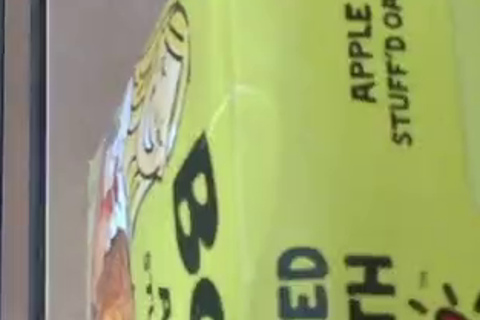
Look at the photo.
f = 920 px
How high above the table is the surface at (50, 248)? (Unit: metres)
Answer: 0.000m
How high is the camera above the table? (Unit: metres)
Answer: 0.277m
